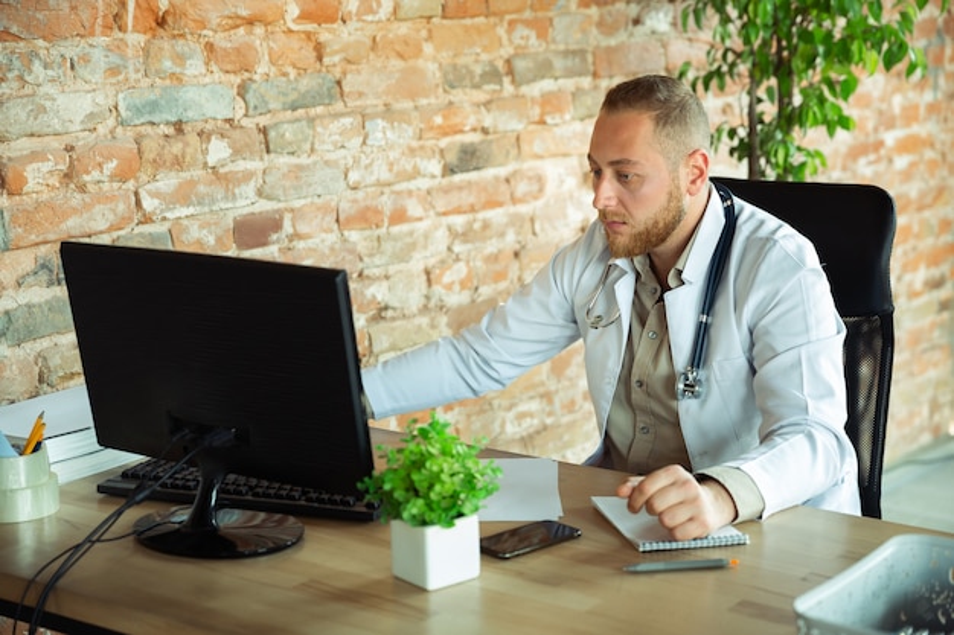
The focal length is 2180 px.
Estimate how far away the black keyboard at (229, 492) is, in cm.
290.5
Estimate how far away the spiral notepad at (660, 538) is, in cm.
270.7
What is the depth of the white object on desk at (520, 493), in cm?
290.0
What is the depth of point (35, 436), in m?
2.914
